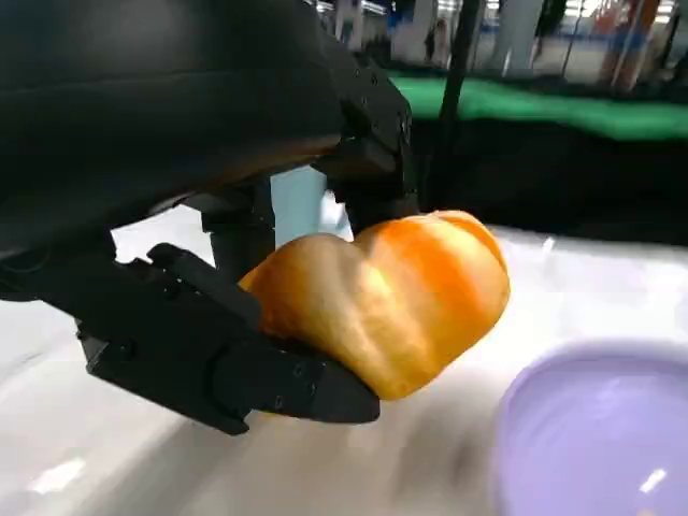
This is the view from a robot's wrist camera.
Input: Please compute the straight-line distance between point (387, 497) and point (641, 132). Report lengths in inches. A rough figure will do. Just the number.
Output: 25
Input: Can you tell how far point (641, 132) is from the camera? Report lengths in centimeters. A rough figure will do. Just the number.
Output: 59
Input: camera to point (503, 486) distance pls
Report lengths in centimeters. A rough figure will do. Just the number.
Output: 16
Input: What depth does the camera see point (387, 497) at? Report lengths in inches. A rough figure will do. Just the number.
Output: 6
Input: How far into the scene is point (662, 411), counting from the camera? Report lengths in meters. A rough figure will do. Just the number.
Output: 0.20
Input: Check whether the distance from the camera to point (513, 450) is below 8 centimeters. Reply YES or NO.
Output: NO.
